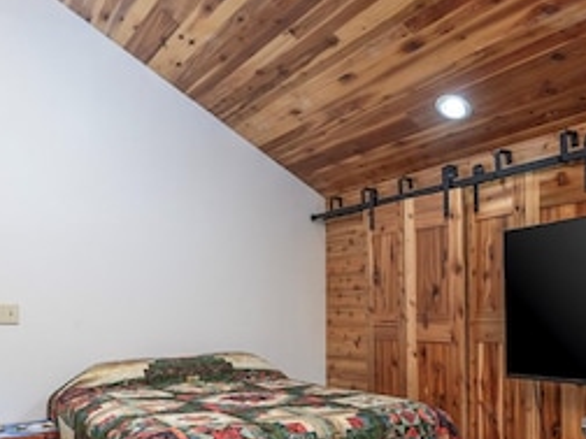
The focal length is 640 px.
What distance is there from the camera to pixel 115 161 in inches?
168

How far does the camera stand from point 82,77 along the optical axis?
4234 millimetres

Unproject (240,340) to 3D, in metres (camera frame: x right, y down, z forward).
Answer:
(-0.36, 0.88, 4.50)

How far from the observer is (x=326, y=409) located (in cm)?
277

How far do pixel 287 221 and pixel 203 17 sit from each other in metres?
1.62

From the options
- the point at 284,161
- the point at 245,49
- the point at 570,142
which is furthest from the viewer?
the point at 284,161

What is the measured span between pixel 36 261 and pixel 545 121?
9.68ft

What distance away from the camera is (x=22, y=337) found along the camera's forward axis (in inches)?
149

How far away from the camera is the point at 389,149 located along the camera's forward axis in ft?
13.0

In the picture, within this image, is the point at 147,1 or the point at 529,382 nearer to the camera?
the point at 529,382

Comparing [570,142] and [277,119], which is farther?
[277,119]

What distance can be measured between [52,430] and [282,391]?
1.26 meters

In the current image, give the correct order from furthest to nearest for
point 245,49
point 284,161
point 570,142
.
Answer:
point 284,161, point 245,49, point 570,142

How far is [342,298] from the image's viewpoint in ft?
15.2

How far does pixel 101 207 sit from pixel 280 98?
132 centimetres

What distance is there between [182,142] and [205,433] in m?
2.55

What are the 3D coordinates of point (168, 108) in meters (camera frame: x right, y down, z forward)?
(-0.81, -0.71, 4.47)

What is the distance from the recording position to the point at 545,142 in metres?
3.22

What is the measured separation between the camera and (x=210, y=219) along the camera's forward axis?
451 centimetres

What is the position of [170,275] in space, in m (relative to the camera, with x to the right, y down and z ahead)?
(-0.80, 0.40, 4.31)

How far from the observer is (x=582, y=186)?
9.86 ft

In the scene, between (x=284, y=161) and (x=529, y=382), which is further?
(x=284, y=161)

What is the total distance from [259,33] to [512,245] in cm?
174
